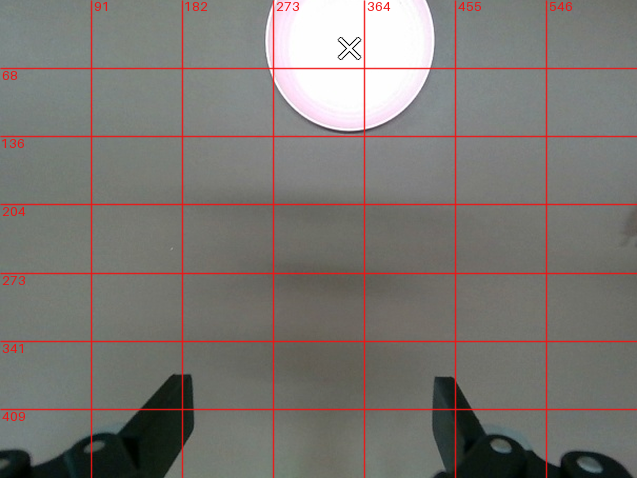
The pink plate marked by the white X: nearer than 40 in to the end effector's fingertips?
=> Yes
